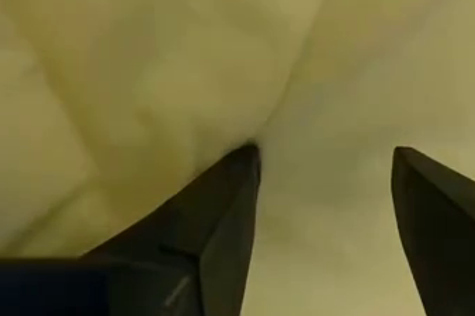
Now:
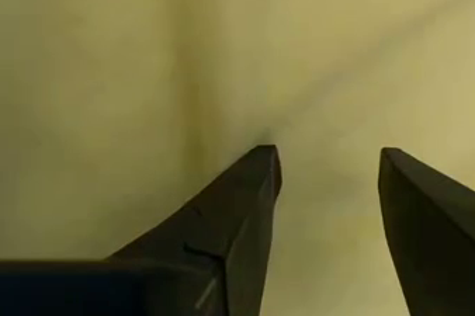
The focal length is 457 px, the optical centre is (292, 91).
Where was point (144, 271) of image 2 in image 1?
on the gripper
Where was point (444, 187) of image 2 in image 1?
on the gripper
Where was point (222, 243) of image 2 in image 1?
on the gripper
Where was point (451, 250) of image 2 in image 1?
on the gripper
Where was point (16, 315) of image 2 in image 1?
on the gripper
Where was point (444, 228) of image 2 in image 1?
on the gripper
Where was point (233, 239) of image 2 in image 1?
on the gripper
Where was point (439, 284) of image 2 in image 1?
on the gripper
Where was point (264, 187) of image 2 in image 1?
on the gripper
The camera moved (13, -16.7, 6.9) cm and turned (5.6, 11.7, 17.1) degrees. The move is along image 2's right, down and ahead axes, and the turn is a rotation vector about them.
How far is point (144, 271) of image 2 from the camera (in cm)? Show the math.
Same point in image 1: it moves with the camera, so can't triangulate
Estimated depth ≈ 3.5 cm
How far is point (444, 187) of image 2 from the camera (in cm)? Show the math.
Same point in image 1: it moves with the camera, so can't triangulate
Estimated depth ≈ 8.2 cm
